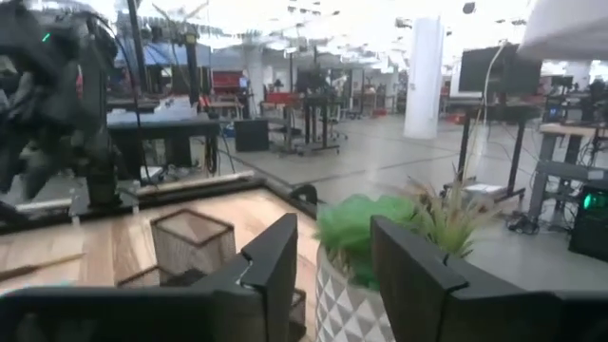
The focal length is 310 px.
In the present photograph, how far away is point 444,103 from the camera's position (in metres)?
5.420

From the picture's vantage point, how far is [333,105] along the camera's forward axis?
17.947 feet

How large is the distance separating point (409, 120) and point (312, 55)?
6.762 ft

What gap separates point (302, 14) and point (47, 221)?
17.507 feet

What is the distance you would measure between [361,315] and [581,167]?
2922 mm

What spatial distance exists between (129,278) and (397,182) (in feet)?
11.503

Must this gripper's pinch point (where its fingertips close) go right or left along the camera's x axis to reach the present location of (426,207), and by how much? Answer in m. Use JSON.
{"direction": "right", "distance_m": 0.088}

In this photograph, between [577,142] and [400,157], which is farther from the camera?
[400,157]

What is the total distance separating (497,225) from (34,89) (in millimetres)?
3077

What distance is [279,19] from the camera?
5.109m

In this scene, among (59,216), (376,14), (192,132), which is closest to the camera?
(59,216)

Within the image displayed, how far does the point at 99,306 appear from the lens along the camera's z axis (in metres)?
0.035

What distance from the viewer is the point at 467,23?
4618 mm

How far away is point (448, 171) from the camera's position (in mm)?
4099

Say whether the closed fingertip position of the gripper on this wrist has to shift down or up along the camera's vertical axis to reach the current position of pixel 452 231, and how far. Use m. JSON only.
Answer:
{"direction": "down", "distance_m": 0.025}

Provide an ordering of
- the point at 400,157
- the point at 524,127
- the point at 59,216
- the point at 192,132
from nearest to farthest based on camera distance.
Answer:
the point at 59,216 < the point at 192,132 < the point at 524,127 < the point at 400,157

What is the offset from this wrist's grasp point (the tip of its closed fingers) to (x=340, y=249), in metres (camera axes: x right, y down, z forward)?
(0.019, 0.045, 0.145)

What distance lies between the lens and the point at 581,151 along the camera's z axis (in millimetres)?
2467

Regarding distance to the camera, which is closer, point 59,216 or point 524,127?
point 59,216

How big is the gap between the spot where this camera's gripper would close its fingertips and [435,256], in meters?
0.042

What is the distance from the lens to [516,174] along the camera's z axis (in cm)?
298.5

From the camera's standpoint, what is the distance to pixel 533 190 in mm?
2629

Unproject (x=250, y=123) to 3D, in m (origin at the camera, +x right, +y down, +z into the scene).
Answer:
(-0.890, -0.807, 5.031)

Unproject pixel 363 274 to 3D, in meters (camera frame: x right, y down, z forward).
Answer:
(0.042, 0.074, 0.223)

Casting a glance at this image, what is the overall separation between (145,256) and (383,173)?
378.0cm

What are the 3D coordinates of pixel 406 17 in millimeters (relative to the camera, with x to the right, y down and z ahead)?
(1762, -2694, 5321)

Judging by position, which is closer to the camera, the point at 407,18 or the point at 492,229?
the point at 492,229
